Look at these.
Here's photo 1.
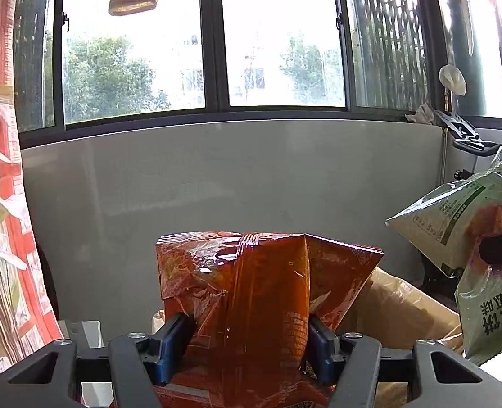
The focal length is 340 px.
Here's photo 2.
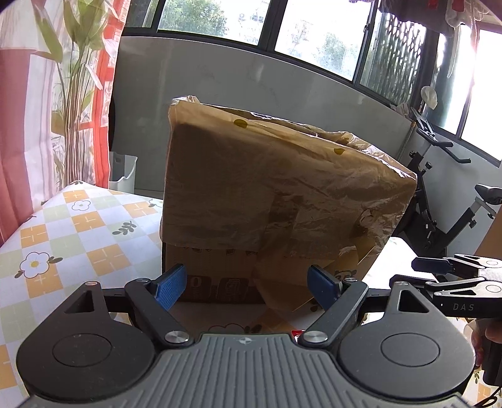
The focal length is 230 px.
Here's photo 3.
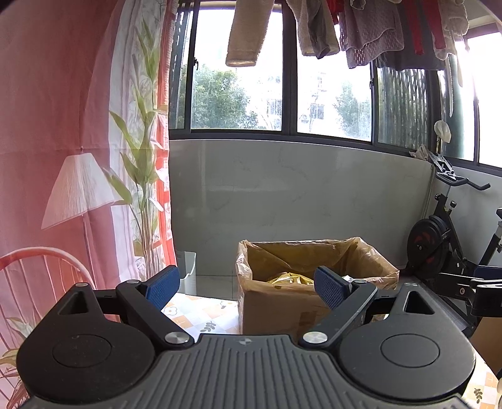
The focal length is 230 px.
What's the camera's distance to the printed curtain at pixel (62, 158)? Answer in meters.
Its depth is about 0.32m.
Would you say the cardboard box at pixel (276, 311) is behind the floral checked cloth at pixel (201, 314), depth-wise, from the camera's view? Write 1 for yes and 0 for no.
0
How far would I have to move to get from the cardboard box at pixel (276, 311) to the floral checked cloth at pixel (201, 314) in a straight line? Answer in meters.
Close to 0.31m.
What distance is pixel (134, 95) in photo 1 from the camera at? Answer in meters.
It's about 1.42m away.
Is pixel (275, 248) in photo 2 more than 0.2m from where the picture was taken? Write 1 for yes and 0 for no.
1
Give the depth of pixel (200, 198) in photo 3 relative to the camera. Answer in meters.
Its depth is about 1.57m.
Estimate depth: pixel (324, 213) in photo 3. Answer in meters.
Around 1.65m.
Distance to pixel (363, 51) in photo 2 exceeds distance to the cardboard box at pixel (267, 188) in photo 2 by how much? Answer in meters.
Estimated 1.12m.
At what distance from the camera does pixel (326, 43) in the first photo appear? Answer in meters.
I'd estimate 1.69m.
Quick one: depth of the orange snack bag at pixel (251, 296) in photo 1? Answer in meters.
0.12m or so.
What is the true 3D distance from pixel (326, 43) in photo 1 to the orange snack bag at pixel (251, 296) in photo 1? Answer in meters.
I'd say 1.86m.
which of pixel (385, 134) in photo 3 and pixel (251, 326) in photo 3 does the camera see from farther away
Pixel (385, 134) in photo 3 is further.
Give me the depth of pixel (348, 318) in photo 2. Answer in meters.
It's 0.07m away.
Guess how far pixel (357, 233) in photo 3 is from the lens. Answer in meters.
The camera is 1.72m from pixel (357, 233) in photo 3.
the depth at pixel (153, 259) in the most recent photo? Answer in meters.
Close to 0.75m.
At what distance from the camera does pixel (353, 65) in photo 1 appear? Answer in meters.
It's roughly 1.74m from the lens.
